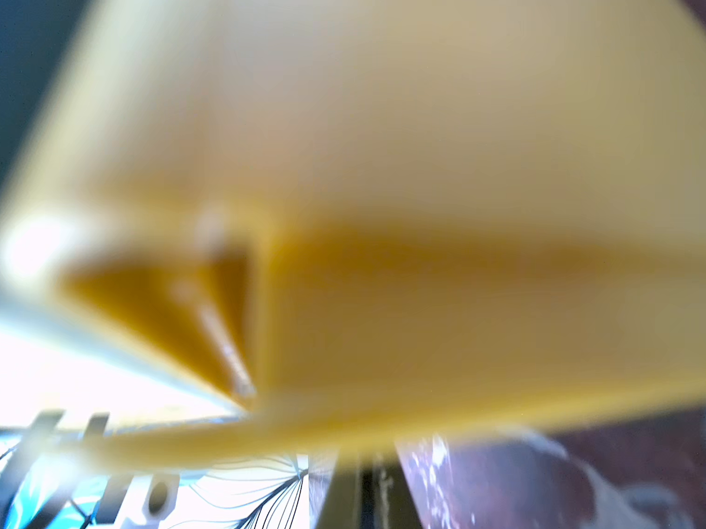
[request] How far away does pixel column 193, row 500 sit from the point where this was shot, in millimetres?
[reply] Around 546 millimetres.
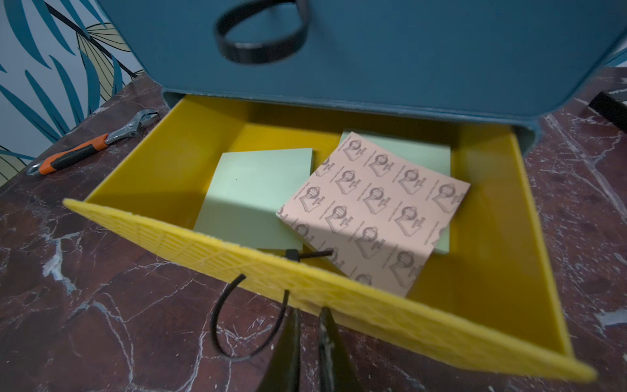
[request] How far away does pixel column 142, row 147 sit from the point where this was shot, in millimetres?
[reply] Around 123 millimetres.
